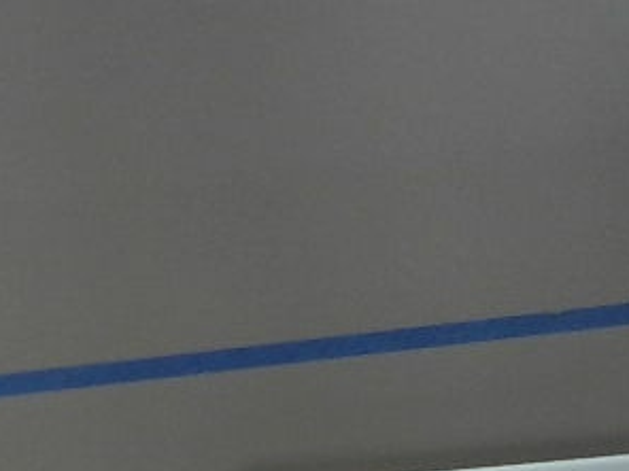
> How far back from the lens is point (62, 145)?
The depth is 44.1 centimeters.
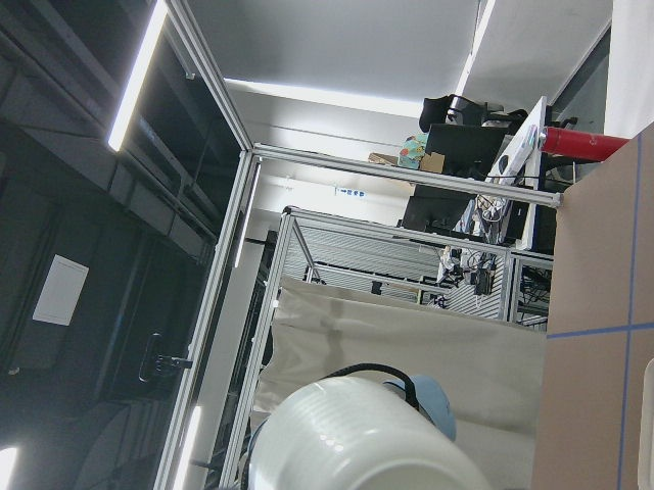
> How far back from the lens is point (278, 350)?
The depth is 186.5 centimeters.
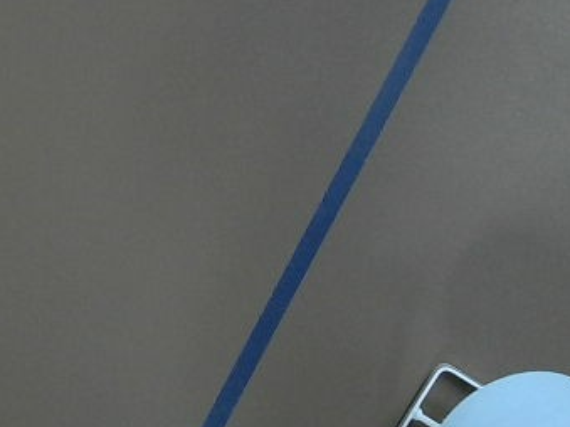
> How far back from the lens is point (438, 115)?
The depth is 37.0 centimeters.
